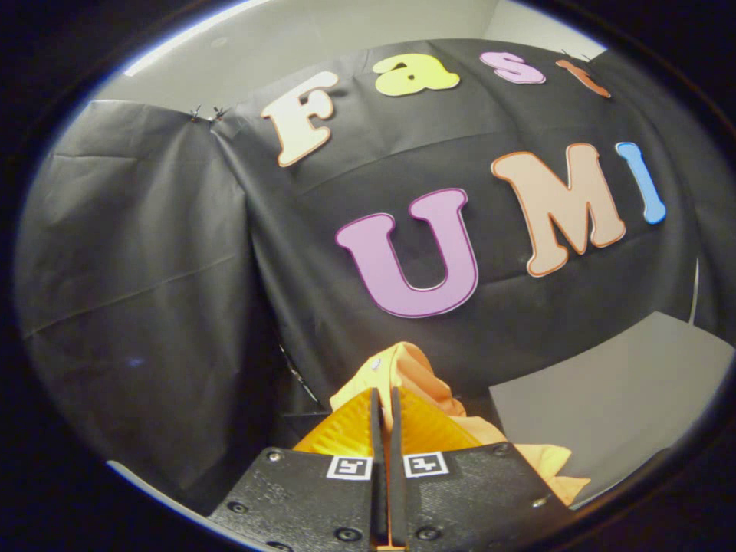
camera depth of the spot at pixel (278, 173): 575 mm.
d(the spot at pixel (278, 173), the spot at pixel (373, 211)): 287 mm.
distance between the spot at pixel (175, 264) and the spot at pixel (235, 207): 238 mm.
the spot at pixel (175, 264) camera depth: 401 mm.
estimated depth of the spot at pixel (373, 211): 538 mm.
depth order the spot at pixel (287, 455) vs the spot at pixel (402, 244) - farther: The spot at pixel (402, 244).
